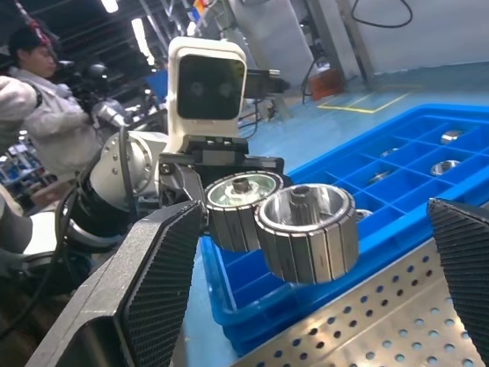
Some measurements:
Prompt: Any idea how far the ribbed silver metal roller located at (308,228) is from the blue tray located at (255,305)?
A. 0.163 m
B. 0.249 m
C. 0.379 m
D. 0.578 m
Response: A

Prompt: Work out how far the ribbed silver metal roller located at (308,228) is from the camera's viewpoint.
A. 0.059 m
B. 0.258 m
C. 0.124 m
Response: C

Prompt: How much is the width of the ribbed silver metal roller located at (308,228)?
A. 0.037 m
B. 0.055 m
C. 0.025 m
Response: A

